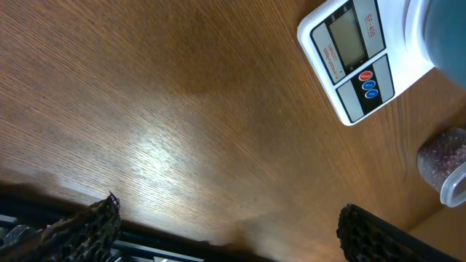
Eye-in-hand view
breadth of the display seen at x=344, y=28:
2.1 centimetres
